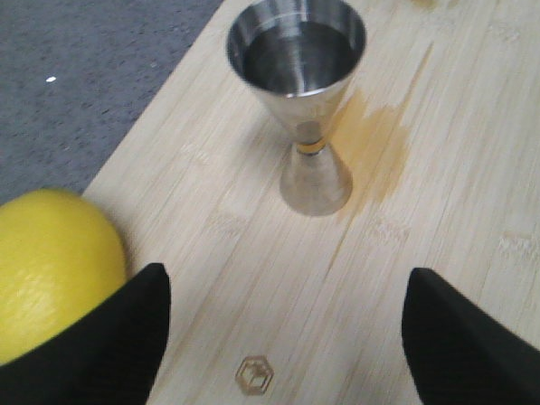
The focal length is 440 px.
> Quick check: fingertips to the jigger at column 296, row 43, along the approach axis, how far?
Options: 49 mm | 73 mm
73 mm
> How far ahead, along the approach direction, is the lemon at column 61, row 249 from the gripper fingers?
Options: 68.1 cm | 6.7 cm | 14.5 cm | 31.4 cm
6.7 cm
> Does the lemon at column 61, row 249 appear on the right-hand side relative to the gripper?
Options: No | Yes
No
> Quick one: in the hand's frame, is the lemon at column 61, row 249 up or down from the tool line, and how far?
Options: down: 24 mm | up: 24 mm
down: 24 mm
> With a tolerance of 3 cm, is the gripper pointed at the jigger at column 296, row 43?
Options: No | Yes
No
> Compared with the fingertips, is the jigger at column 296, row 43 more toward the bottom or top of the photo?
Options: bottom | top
top
